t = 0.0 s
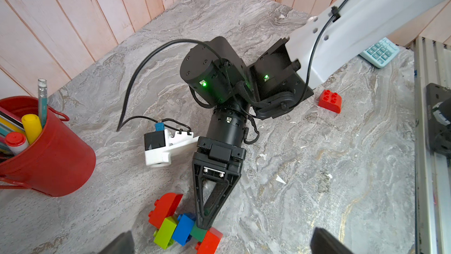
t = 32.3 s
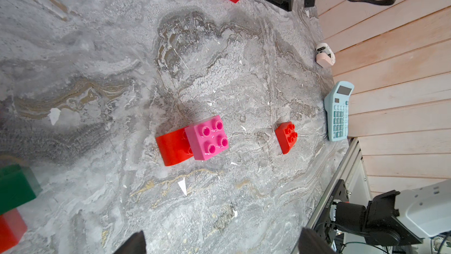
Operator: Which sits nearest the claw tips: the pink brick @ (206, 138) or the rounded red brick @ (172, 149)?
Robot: pink brick
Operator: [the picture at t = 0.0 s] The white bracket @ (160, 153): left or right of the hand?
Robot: left
